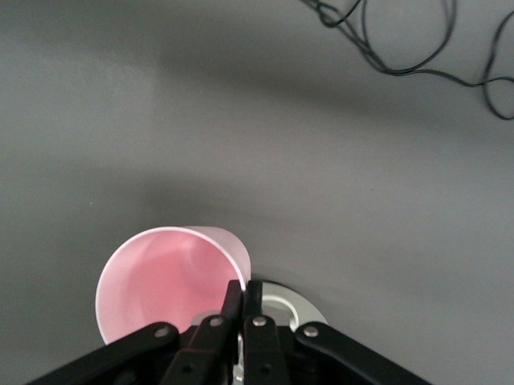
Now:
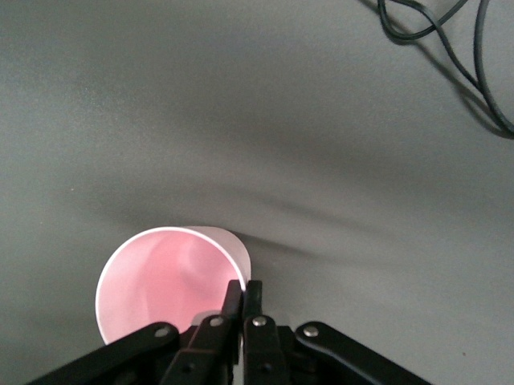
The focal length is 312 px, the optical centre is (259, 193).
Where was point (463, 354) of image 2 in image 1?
[370, 188]
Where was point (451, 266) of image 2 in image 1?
[362, 143]
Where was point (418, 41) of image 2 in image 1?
[338, 25]
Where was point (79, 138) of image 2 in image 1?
[164, 89]
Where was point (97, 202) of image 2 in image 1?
[176, 123]
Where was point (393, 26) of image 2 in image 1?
[325, 17]
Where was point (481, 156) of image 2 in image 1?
[374, 84]
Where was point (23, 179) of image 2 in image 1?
[136, 114]
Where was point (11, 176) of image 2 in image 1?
[129, 113]
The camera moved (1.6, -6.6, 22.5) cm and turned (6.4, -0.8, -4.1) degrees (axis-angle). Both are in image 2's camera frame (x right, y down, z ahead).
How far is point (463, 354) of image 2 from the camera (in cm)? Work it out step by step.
Same point in image 1: (370, 188)
Lens distortion: small
Without the rotation = (370, 188) rotated by (-6.4, 0.8, 4.1) degrees = (374, 231)
Shift in y = 231 - 354 = -123 px
Pixels from centre = 231 - 193 = 38 px
Depth = (focal length · move down - pixels from centre · move ahead) / shift = (312 · (-6.6) - 38 · 22.5) / (-123) = (-2059.2 - 855) / (-123) = -2914.2 / (-123) = 23.7 cm
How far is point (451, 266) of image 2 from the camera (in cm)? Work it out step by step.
Same point in image 1: (362, 143)
Lens distortion: small
Without the rotation = (362, 143) rotated by (-6.4, 0.8, 4.1) degrees = (368, 186)
Shift in x = 368 - 451 = -83 px
Pixels from centre = 368 - 259 = 109 px
Depth = (focal length · move right - pixels from centre · move ahead) / shift = (312 · 1.6 - 109 · 22.5) / (-83) = (499.2 - 2452.5) / (-83) = -1953.3 / (-83) = 23.5 cm
